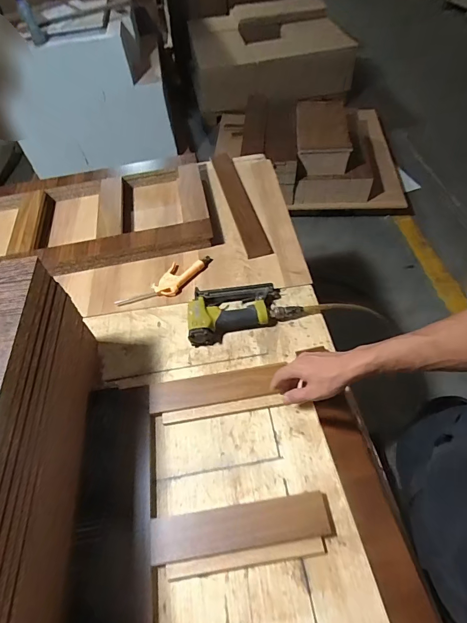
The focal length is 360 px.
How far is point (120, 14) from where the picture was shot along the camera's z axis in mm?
2179

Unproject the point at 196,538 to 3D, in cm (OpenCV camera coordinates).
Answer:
(-5.5, 34.1, 53.9)

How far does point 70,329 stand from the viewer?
26.28 inches

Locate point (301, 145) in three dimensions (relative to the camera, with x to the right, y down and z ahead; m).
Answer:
(0.370, -0.905, 1.956)

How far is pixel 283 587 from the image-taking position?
1.674 feet

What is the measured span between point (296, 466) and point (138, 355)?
0.380 meters

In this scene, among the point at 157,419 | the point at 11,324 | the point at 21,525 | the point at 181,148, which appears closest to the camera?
the point at 21,525

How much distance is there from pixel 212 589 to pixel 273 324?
1.554ft

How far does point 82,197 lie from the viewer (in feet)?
3.666

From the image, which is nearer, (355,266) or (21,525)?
(21,525)

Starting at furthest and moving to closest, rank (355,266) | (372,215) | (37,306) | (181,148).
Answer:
1. (181,148)
2. (372,215)
3. (355,266)
4. (37,306)

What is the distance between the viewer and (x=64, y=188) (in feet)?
3.569

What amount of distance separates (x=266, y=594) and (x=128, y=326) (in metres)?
0.551

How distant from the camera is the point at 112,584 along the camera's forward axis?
0.556 metres

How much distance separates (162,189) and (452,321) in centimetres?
92.4

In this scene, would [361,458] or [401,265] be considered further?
[401,265]

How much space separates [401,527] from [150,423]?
43.9 centimetres

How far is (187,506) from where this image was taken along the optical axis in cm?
58.0

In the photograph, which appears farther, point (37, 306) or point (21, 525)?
point (37, 306)

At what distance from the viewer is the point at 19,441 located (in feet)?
1.519

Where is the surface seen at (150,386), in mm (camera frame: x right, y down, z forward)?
(-160, 146, 695)

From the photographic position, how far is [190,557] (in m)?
0.529

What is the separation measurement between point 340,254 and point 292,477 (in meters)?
1.669
